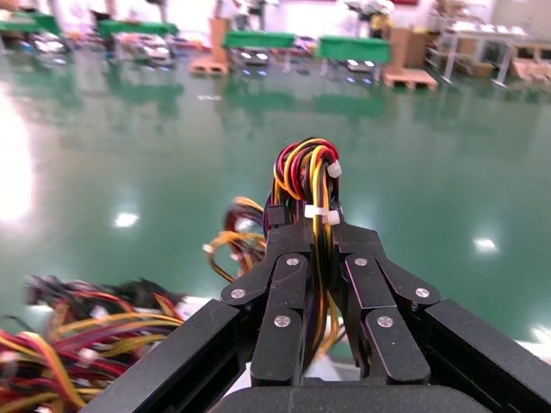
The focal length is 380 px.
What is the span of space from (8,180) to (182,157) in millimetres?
1190

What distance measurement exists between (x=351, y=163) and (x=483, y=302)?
1600 mm

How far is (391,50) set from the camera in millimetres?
5479

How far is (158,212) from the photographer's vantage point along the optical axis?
2386 millimetres

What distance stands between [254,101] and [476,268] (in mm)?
3246

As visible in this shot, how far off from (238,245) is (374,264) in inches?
11.02

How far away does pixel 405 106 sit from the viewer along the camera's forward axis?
449.3 cm

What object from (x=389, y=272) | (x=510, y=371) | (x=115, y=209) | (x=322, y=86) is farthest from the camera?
(x=322, y=86)

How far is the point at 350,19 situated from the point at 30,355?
664.2cm

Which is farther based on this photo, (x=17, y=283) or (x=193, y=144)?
(x=193, y=144)

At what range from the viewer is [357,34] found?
19.224 feet

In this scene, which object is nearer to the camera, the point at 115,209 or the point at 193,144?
the point at 115,209

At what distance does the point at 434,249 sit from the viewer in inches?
82.12

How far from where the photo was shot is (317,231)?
13.9 cm

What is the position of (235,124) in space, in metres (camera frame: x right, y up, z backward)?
(-0.396, 0.822, -3.794)

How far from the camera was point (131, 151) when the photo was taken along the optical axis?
10.349ft

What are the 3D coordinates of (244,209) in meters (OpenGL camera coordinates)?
(-0.029, -0.003, -0.370)

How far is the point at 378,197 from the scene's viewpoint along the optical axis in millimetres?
2581

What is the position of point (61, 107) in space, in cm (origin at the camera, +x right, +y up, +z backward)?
(-220.3, 101.7, -397.6)

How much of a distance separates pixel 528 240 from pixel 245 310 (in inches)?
100.64

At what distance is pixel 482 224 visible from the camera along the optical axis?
228.2 centimetres

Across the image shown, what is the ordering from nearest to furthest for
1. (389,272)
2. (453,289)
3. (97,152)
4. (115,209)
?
(389,272) → (453,289) → (115,209) → (97,152)
